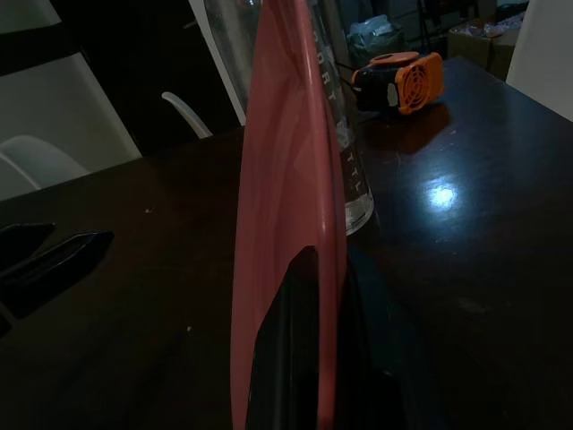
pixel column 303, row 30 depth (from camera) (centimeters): 8.4
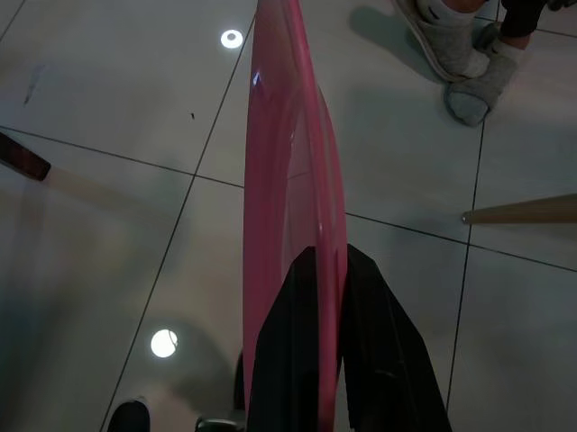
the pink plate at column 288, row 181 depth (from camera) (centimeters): 16.6
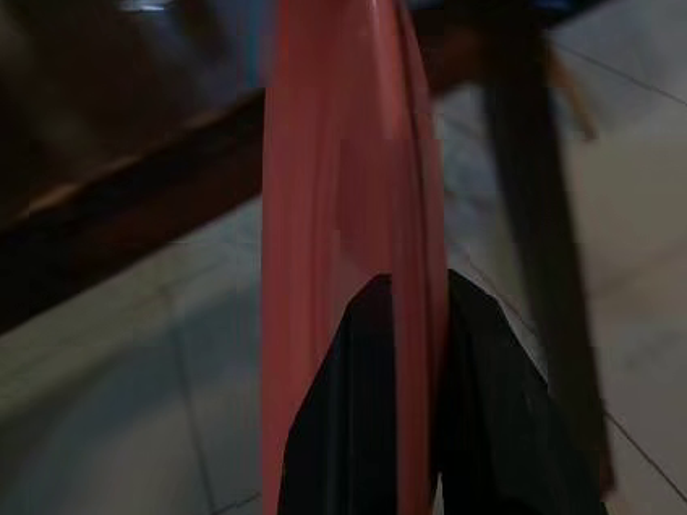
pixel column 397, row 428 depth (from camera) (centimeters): 7.0
